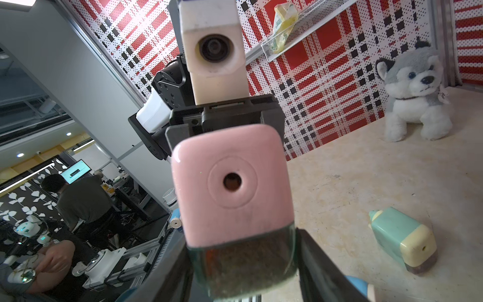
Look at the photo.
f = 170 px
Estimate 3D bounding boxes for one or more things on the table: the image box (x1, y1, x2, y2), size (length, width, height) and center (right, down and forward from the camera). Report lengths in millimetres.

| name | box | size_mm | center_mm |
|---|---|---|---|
| green pencil sharpener | [369, 207, 437, 274] | [74, 56, 82] | [279, 150, 300] |

